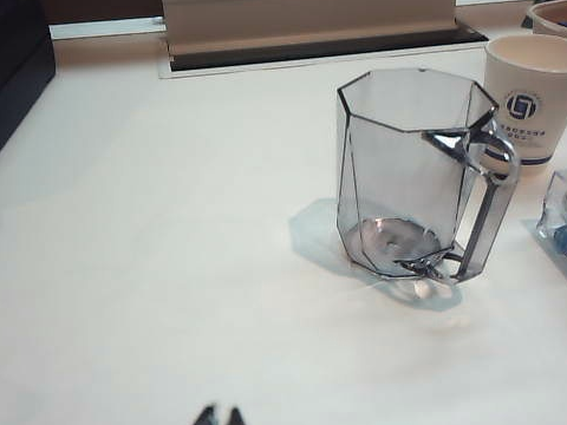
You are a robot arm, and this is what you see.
**Question:** Which object lies further away from the lens, the spot at pixel (539, 59) or the spot at pixel (410, 350)?
**Answer:** spot at pixel (539, 59)

**Question:** Q: distance between the spot at pixel (194, 182) and the spot at pixel (410, 350) (centimeters)?
**Answer:** 20.6

**Question:** How far does the spot at pixel (297, 268) lie from the point of view of this shot (centimeters)?
**Answer:** 32.6

**Question:** Would the spot at pixel (481, 254) be farther from the viewpoint than the spot at pixel (523, 60)? (yes/no)
**Answer:** no

**Question:** How long would a straight line from the spot at pixel (297, 268) to the spot at pixel (162, 200) be (centimeters)?
**Answer:** 12.0

**Question:** Tell me how far into the scene the spot at pixel (162, 200) sits, measured from the camera. I need it in centimeters.
**Answer:** 38.5

**Question:** Where along the depth axis is the spot at pixel (194, 182), counting from the camera (centimeters)?
**Answer:** 40.4

